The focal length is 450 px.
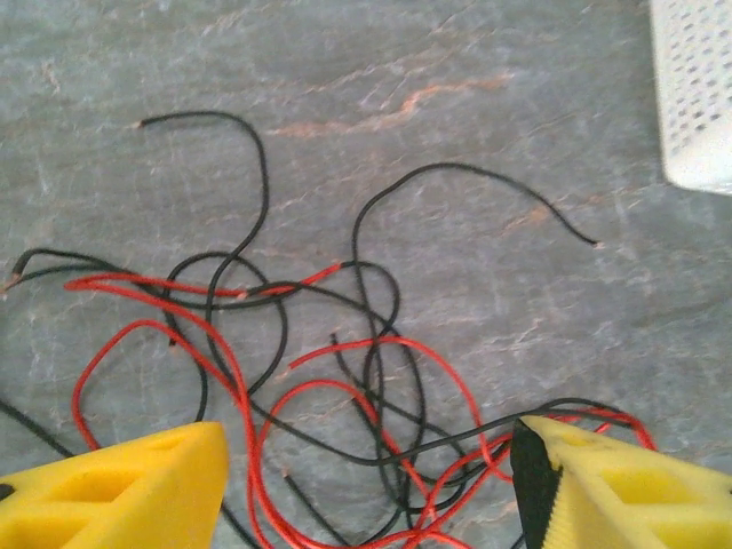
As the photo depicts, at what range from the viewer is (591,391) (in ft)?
0.908

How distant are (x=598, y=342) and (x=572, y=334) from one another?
18 mm

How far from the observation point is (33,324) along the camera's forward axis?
0.243 m

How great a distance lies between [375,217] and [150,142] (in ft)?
0.478

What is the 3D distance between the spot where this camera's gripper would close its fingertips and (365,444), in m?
0.170

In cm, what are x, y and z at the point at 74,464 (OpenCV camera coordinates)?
(-4.6, 3.1, 7.3)

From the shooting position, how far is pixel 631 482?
7.0 cm

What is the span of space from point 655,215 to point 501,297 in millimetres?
133

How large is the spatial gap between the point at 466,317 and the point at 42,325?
0.788 ft

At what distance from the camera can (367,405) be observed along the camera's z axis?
25.2cm

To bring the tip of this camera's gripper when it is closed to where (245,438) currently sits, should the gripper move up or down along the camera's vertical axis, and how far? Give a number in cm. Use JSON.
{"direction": "down", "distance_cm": 5.4}

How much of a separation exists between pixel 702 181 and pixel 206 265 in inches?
12.56

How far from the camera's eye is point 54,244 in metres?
0.253

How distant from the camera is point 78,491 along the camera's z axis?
0.071 meters

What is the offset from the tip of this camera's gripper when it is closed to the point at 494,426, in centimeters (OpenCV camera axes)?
(7.0, 4.6, 14.6)

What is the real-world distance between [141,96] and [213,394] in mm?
188

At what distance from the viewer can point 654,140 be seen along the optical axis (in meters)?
0.325

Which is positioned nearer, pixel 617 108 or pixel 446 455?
pixel 446 455

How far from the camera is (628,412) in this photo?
0.277 m

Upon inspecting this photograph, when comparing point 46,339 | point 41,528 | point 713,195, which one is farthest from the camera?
point 713,195

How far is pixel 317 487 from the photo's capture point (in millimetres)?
244

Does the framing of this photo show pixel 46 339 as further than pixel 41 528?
Yes

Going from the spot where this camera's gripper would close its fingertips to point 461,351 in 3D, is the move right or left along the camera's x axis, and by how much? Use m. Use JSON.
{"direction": "right", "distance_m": 0.060}

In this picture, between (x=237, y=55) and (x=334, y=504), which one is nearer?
(x=334, y=504)

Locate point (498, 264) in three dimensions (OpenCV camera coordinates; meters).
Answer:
(0.088, -0.007, 0.287)

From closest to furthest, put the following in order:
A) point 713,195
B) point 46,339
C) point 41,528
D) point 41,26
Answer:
point 41,528 → point 46,339 → point 41,26 → point 713,195

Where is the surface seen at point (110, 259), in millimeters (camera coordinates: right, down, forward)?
(-143, -9, 255)
